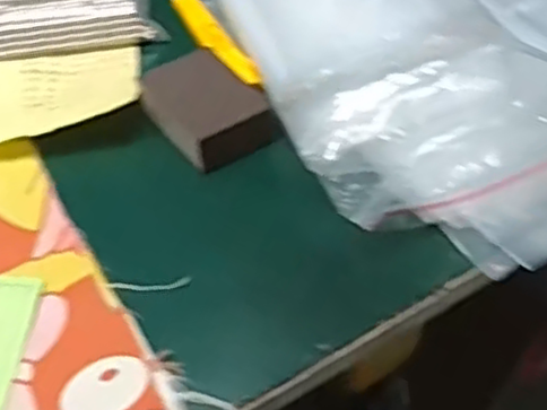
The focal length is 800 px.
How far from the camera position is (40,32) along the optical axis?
515 mm

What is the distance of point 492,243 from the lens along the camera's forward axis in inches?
15.75

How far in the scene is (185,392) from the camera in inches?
13.81

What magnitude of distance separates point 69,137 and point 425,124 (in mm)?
201

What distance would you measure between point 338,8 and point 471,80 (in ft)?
0.324

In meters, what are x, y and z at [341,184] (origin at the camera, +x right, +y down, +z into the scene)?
(0.036, -0.011, 0.416)

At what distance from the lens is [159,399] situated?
0.351 metres

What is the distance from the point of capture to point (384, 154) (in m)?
0.425

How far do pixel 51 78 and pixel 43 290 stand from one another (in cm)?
16.3

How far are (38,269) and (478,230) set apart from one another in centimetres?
22.0

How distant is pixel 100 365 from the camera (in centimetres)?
36.0

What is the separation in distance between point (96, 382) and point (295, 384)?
8.8cm

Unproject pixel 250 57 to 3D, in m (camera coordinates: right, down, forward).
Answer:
(-0.014, -0.091, 0.482)

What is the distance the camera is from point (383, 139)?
0.428m

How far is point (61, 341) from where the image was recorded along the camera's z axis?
0.369 metres

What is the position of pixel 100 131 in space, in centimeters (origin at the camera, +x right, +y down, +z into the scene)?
(-10.1, -4.3, 45.9)

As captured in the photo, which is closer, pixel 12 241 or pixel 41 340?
pixel 41 340

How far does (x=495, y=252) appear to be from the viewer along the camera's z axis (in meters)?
0.398

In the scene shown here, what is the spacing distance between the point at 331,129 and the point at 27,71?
8.25 inches
